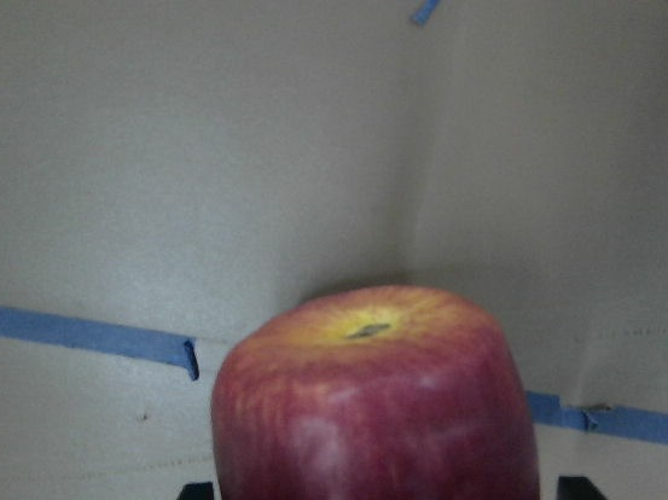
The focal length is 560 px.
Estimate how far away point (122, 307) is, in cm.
16.8
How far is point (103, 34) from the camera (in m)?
0.149
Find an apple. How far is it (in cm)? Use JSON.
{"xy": [375, 434], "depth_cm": 11.1}
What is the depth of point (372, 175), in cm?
15.4
